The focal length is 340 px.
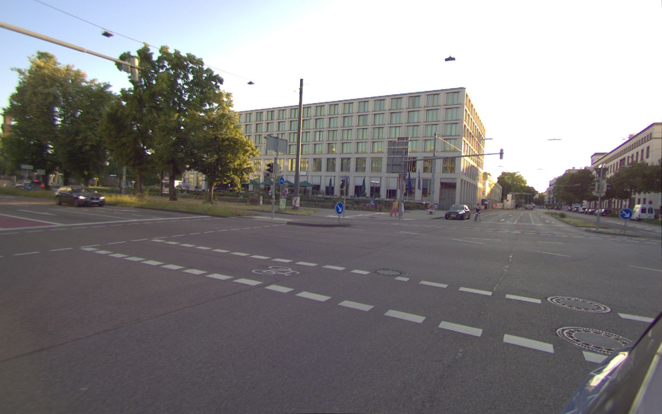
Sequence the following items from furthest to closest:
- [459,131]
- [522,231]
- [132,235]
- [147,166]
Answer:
[459,131]
[147,166]
[522,231]
[132,235]

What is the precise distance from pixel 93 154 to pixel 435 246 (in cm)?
5451

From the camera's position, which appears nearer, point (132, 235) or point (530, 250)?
point (530, 250)

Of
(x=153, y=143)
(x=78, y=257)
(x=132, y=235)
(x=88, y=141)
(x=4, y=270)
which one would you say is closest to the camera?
(x=4, y=270)

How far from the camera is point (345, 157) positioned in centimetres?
7794

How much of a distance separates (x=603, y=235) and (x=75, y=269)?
21984mm

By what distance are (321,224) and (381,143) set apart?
59.4 metres

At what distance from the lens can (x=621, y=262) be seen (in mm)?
9095

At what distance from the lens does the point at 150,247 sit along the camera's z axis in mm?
9173

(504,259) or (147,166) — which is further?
(147,166)

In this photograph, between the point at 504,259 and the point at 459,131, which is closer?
the point at 504,259

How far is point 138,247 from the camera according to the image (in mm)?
9234

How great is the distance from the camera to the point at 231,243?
10340mm

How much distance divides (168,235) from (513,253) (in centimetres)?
1120

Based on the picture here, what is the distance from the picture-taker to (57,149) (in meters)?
55.6

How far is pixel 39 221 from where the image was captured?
14.8m

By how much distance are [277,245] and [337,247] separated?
177cm

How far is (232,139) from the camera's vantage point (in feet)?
110

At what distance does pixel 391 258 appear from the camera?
844 cm

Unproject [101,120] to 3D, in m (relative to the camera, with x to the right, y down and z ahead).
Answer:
(-27.13, -9.53, 41.34)

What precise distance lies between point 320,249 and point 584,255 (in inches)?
308

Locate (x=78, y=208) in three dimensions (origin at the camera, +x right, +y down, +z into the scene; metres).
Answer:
(-16.12, 0.37, 22.21)

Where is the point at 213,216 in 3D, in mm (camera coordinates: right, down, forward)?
(-6710, 747, 20268)
